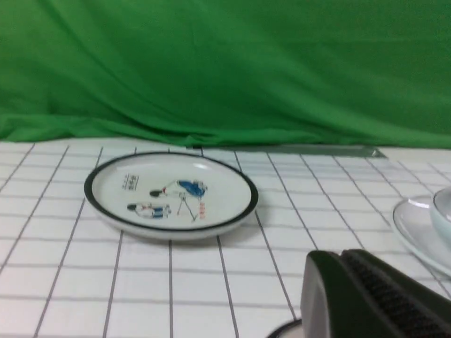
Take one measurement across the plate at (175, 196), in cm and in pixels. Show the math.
Physical span ≈ 18.2 cm
Opposite edges: (84, 191), (257, 200)
Apparent span = sqrt((257 - 84)^2 + (200 - 191)^2) = 173 px
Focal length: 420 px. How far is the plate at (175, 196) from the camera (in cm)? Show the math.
Distance from the camera = focal length * physical span / apparent span = 420 * 18.2 / 173 = 44.2 cm
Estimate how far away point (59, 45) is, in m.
0.61
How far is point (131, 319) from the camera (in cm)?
31.7
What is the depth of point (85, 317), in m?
0.32
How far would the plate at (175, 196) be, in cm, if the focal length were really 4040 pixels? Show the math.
Distance from the camera = focal length * physical span / apparent span = 4040 * 18.2 / 173 = 425.0 cm
